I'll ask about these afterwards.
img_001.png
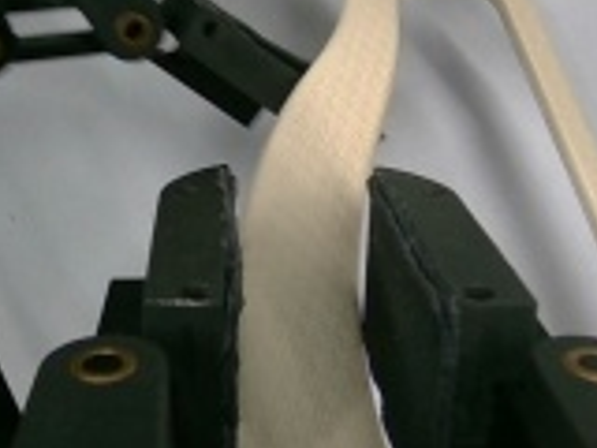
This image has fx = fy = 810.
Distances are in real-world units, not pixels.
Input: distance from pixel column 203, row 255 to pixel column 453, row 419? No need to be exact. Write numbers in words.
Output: one inch
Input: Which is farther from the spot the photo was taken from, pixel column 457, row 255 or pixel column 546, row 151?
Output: pixel column 546, row 151
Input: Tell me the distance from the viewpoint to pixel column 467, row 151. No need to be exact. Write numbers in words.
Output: six inches
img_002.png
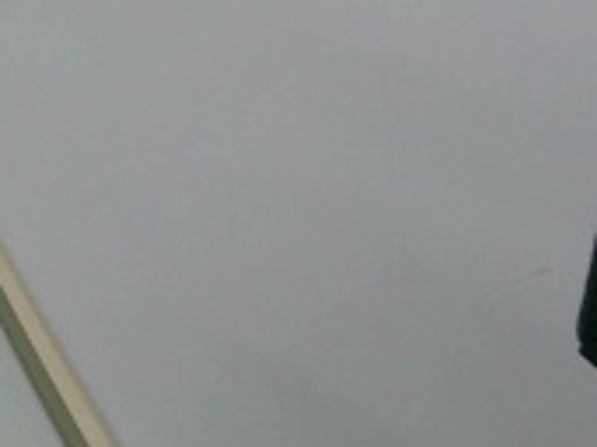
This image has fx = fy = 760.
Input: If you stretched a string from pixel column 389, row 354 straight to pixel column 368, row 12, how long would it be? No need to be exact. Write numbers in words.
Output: eight inches
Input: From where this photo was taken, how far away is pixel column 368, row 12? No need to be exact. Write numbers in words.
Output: fifteen inches
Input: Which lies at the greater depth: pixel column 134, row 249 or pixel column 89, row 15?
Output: pixel column 89, row 15
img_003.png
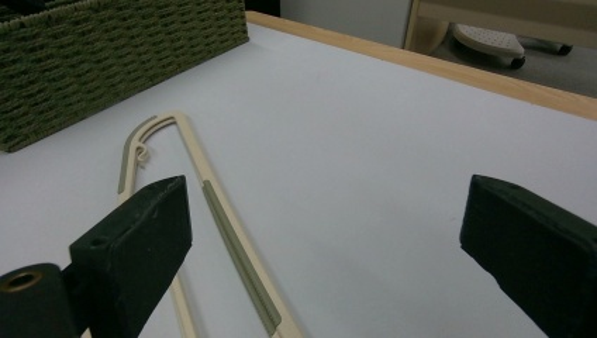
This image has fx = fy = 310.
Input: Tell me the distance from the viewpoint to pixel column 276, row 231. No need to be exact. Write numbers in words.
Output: ten inches
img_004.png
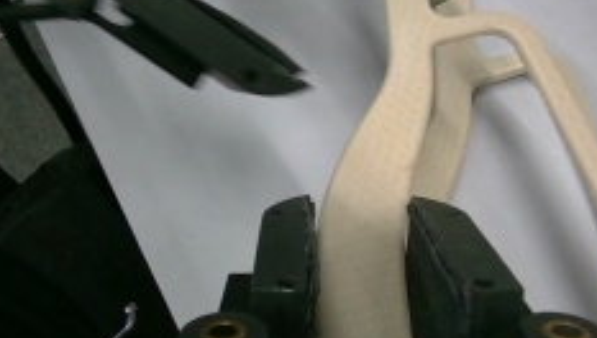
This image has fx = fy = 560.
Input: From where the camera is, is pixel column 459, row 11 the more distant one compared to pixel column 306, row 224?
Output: yes
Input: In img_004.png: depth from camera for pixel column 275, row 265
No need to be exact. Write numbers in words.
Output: three inches
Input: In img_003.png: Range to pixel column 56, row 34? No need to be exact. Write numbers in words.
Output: thirteen inches
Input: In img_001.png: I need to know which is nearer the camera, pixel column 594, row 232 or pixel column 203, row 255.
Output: pixel column 203, row 255
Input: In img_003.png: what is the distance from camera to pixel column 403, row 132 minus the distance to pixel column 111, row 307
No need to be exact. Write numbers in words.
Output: eleven inches
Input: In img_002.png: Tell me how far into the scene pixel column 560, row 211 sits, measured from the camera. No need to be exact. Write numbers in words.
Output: twelve inches
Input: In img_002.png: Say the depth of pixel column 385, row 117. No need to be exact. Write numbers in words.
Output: thirteen inches
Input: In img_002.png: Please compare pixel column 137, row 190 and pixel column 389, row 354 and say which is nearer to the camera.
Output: pixel column 389, row 354
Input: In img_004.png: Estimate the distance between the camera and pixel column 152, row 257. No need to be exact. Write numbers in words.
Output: six inches
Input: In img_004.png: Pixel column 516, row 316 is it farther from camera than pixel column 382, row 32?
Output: no
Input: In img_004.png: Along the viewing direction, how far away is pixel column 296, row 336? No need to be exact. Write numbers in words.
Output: three inches
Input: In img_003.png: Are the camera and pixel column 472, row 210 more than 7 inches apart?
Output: no
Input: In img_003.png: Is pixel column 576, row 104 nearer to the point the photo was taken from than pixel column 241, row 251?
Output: no
